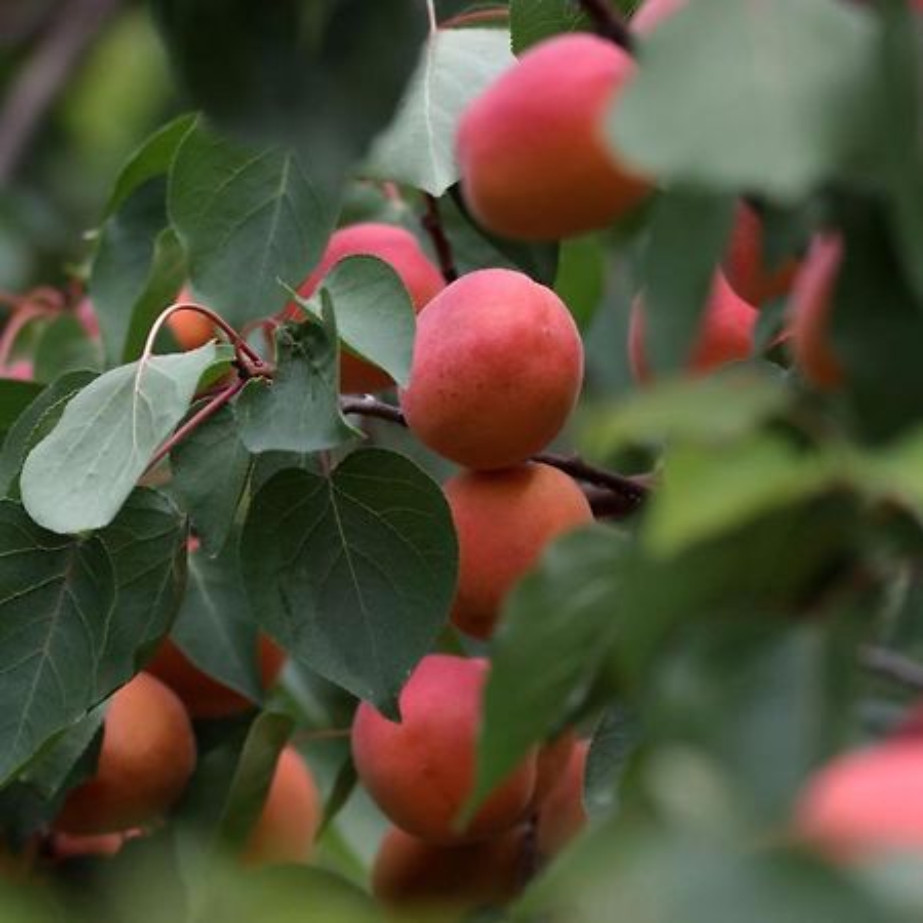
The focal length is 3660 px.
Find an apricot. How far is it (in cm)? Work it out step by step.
Position in the image: (548, 142)
Edges: (522, 238), (583, 33)
Span in the image = √((583 - 522)² + (238 - 33)²) = 214 px
Actual span ≈ 4.4 cm
Depth = focal length × actual span / span in the image = 3660 × 4.4 / 214 = 75.3 cm
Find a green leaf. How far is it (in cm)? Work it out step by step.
Position in the image: (548, 649)
Edges: (472, 807), (602, 528)
Span in the image = √((602 - 472)² + (807 - 528)²) = 308 px
Actual span ≈ 6.2 cm
Depth = focal length × actual span / span in the image = 3660 × 6.2 / 308 = 73.7 cm
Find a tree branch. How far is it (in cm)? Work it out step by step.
Position in the image: (599, 478)
Edges: (341, 400), (645, 499)
Span in the image = √((645 - 341)² + (499 - 400)²) = 320 px
Actual span ≈ 9.1 cm
Depth = focal length × actual span / span in the image = 3660 × 9.1 / 320 = 104.1 cm
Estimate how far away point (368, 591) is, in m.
0.982
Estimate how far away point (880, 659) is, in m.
0.728
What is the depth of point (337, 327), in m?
0.957
